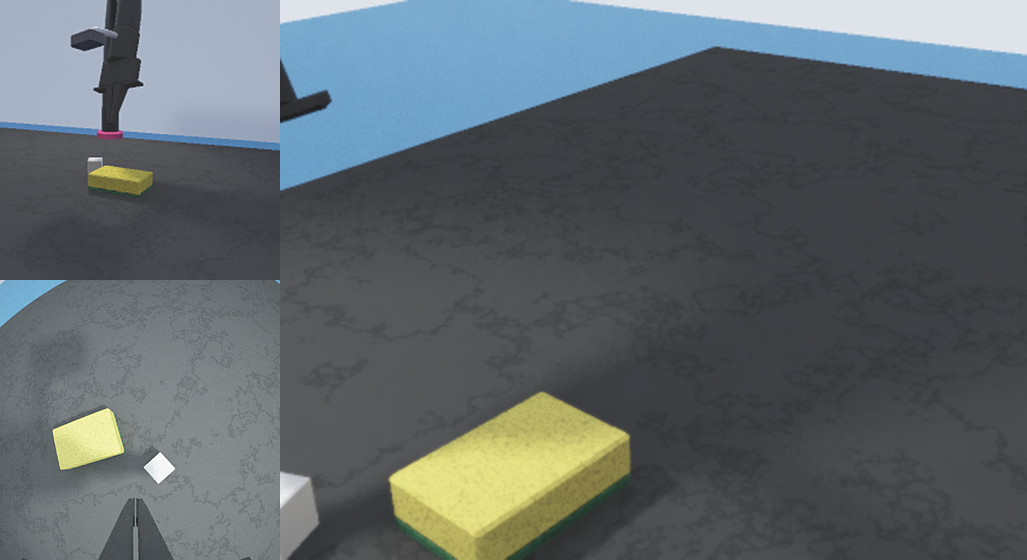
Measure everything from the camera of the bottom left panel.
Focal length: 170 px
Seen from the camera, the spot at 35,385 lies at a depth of three hundred nineteen millimetres.
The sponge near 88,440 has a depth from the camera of two hundred forty-one millimetres.
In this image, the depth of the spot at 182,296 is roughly three hundred fourteen millimetres.
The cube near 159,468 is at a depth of two hundred twenty millimetres.
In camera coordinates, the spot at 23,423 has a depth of three hundred four millimetres.
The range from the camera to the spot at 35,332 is three hundred sixty-two millimetres.
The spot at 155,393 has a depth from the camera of two hundred seventy-four millimetres.
